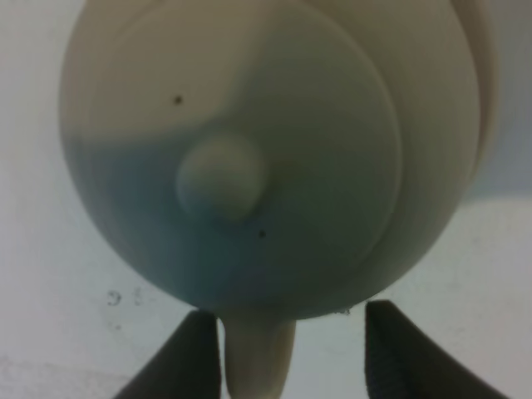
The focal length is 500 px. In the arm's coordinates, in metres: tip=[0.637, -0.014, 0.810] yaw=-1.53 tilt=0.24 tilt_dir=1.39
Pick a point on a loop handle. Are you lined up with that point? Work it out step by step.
Loop handle: pixel (258, 357)
Going straight down, the gripper lands at: (278, 326)
Offset right in the image ~ -0.002 m
Offset up in the image ~ 0.000 m
Image right, in the arm's axes = (cos(yaw), sin(yaw)) = (cos(-1.53), sin(-1.53)) = (0.041, -0.999)
Image up, in the arm's axes = (-sin(yaw), cos(yaw)) = (0.999, 0.041)
Move = offset right * image right + offset up * image up = -0.002 * (0.041, -0.999) + 0.000 * (0.999, 0.041) = (0.000, 0.002) m
Goal = tip + move = (0.637, -0.014) + (0.000, 0.002) = (0.637, -0.012) m
Length of the move = sqrt(0.000**2 + 0.002**2) = 0.002 m
Lined up (within 0.02 m)? 0.002 < 0.02, so yes
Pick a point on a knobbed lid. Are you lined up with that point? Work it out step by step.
Knobbed lid: pixel (220, 179)
Going straight down, the gripper lands at: (278, 326)
Offset right in the image ~ -0.006 m
Offset up in the image ~ 0.043 m
Image right, in the arm's axes = (cos(yaw), sin(yaw)) = (cos(-1.53), sin(-1.53)) = (0.041, -0.999)
Image up, in the arm's axes = (-sin(yaw), cos(yaw)) = (0.999, 0.041)
Move = offset right * image right + offset up * image up = -0.006 * (0.041, -0.999) + 0.043 * (0.999, 0.041) = (0.043, 0.008) m
Goal = tip + move = (0.637, -0.014) + (0.043, 0.008) = (0.680, -0.006) m
Length of the move = sqrt(0.043**2 + 0.008**2) = 0.044 m
Lined up (within 0.02 m)? 0.044 >= 0.02, so no
